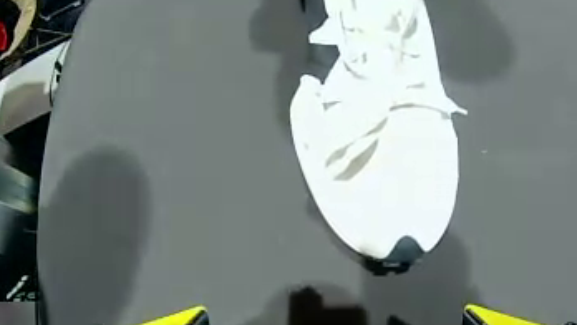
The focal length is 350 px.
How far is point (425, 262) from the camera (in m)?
0.23
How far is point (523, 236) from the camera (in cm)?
23.4
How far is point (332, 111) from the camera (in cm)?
20.2
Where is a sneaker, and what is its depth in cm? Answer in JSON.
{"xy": [373, 136], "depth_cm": 19.4}
